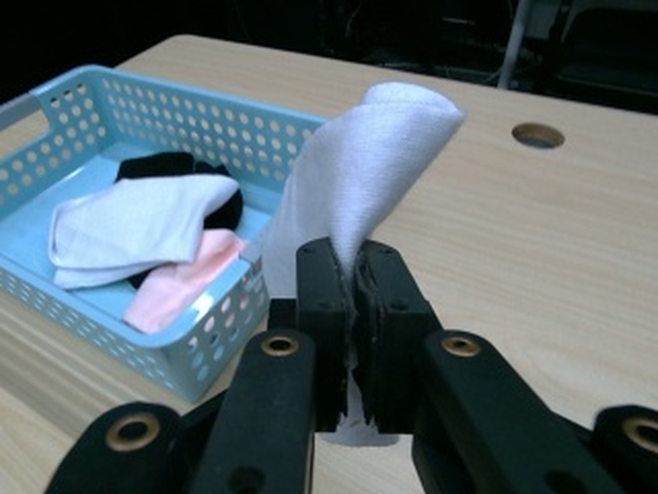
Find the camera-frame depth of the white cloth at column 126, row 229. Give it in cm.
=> The white cloth at column 126, row 229 sits about 33.3 centimeters away.
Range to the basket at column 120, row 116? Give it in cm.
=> It's roughly 44.7 centimeters from the lens.
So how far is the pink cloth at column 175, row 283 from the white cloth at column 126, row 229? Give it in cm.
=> ~6.1 centimeters
